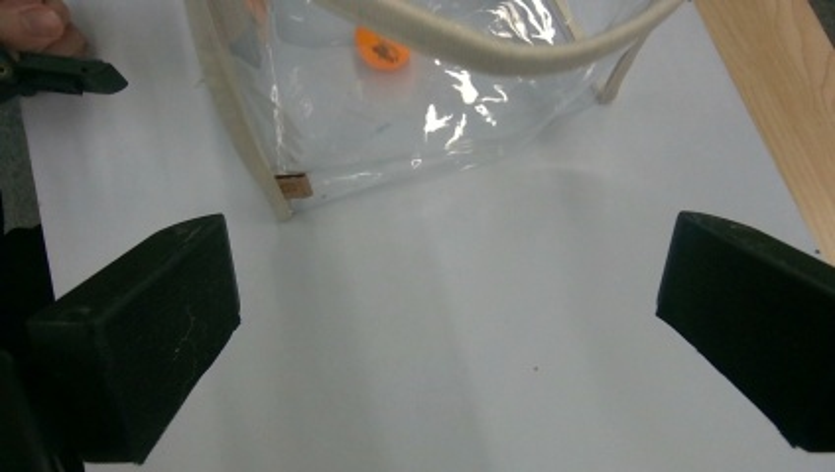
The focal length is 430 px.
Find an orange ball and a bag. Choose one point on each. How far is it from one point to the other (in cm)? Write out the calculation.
Orange ball: pixel (385, 54), depth ≈ 31.2 cm
Bag: pixel (375, 93), depth ≈ 30.7 cm
Gap in the image plane ≈ 3.1 cm
Depth gap = 31.2 - 30.7 = 0.5 cm
Total distance = √(gap in the image plane² + depth gap²) = √(3.1² + 0.5²) = 3.1 cm
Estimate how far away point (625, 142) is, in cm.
29.8
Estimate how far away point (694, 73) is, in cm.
30.5
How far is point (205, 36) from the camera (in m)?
0.142
